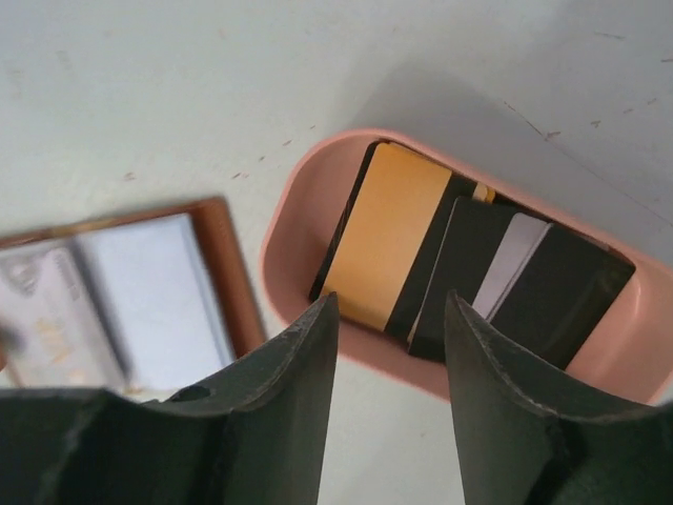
the pink oval plastic tray near (x=631, y=357) left-right relation to gripper ... right
claw tip to the white VIP card near (x=39, y=312) distance ... 21.5 cm
